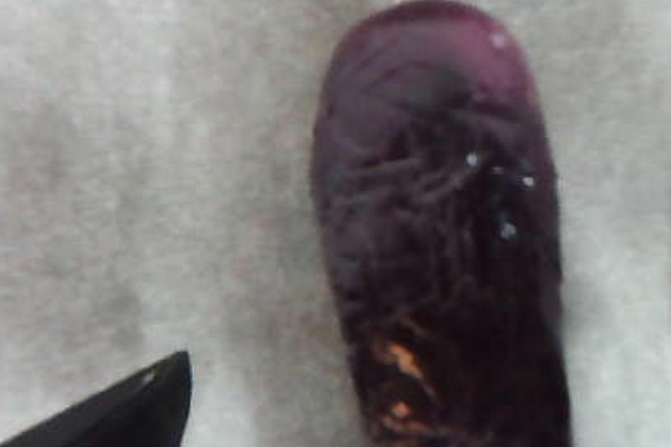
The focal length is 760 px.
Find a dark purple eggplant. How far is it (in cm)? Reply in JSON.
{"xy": [430, 171], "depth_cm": 11.3}
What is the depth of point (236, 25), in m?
0.15
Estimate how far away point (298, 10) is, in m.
0.15
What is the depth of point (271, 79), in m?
0.15
